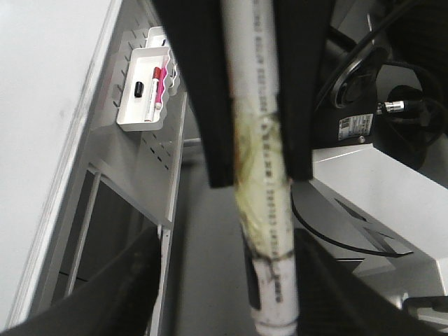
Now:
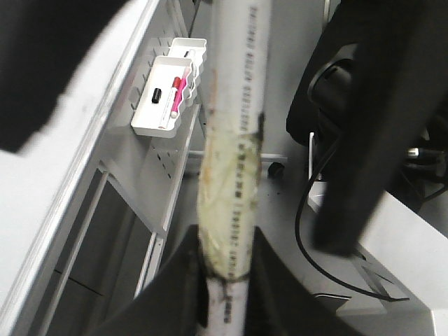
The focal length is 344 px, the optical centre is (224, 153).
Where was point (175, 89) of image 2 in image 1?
[156, 80]
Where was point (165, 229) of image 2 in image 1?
[170, 221]
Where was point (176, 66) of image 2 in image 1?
[154, 56]
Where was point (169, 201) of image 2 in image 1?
[170, 192]
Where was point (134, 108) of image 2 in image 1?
[117, 105]
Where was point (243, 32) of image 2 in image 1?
moved
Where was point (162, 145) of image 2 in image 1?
[154, 139]
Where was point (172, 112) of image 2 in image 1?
[156, 103]
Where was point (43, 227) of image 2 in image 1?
[38, 236]
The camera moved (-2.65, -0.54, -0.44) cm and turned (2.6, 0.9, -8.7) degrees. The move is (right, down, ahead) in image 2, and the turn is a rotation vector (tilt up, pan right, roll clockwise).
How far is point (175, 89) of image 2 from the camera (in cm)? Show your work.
Match in image 1: (156, 80)
Lens distortion: small
Without the rotation = (156, 80) rotated by (-2.6, -0.9, 8.7) degrees = (162, 86)
Parallax in x = 162 - 175 = -13 px
Pixels from centre = 162 - 224 = -62 px
Depth = (focal length · move right - pixels from centre · move ahead) / parallax = (344 · (-2.65) - (-62) · (-0.44)) / (-13) = (-911.6 - 27.28) / (-13) = -938.88 / (-13) = 72.2 cm
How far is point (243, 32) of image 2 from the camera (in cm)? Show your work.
Match in image 1: it moved, so can't triangulate
Depth by eye ≈ 8.6 cm
